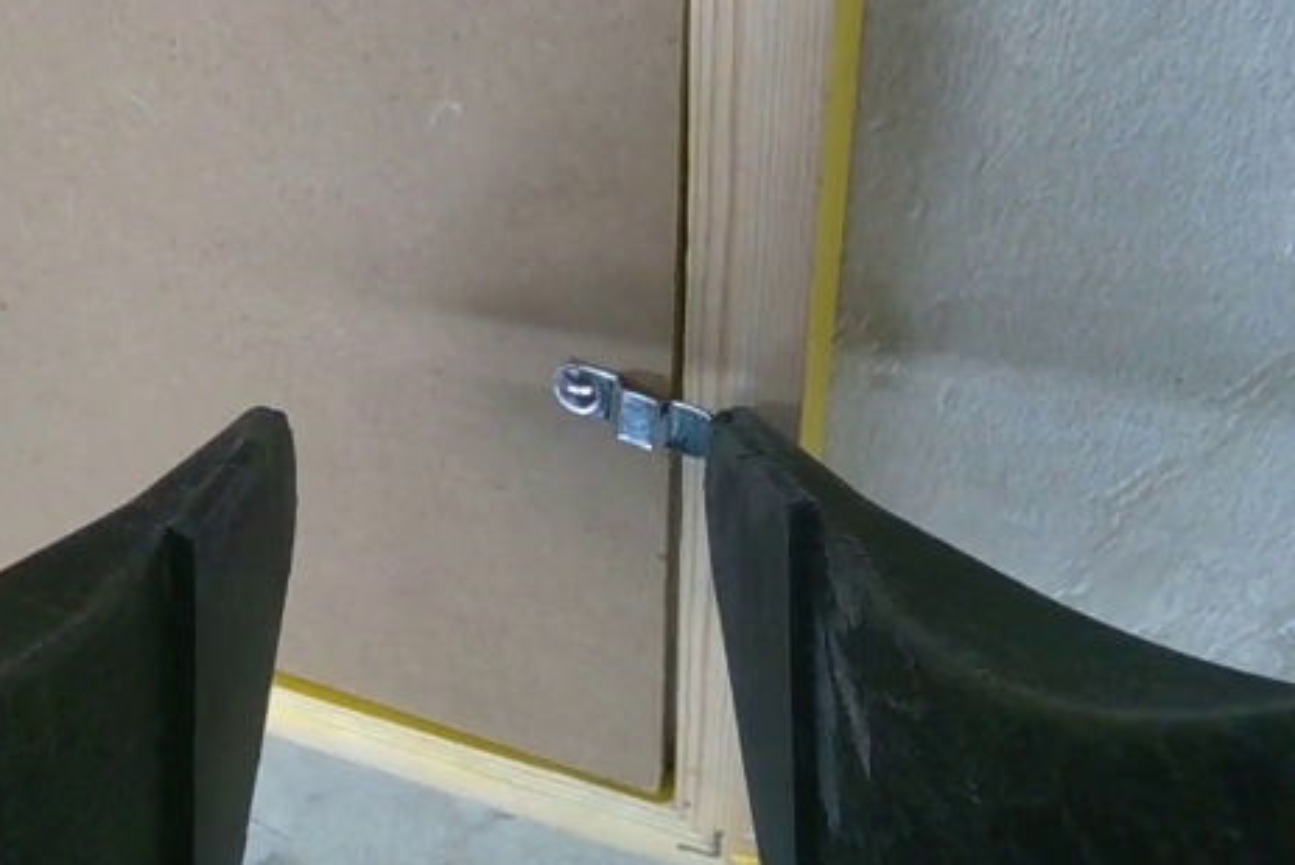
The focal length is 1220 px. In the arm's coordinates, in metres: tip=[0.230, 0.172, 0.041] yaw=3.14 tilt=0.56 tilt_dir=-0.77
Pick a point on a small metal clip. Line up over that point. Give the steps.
Small metal clip: at (650, 421)
Going straight down, the gripper lands at: (554, 362)
Error right in the picture ~ 0.014 m
Error up in the picture ~ -0.005 m
Picture right, in the arm's axes = (cos(yaw), sin(yaw)) = (cos(3.14), sin(3.14)) = (-1.000, 0.002)
Picture up, in the arm's axes = (-sin(yaw), cos(yaw)) = (-0.002, -1.000)
Move = error right * picture right + error up * picture up = 0.014 * (-1.000, 0.002) + (-0.005) * (-0.002, -1.000) = (-0.014, 0.005) m
Target = tip + move = (0.230, 0.172) + (-0.014, 0.005) = (0.216, 0.177) m
Distance to move = sqrt((-0.014)**2 + 0.005**2) = 0.015 m
Lined up to begin with (within 0.02 m)? 0.015 < 0.02, so yes
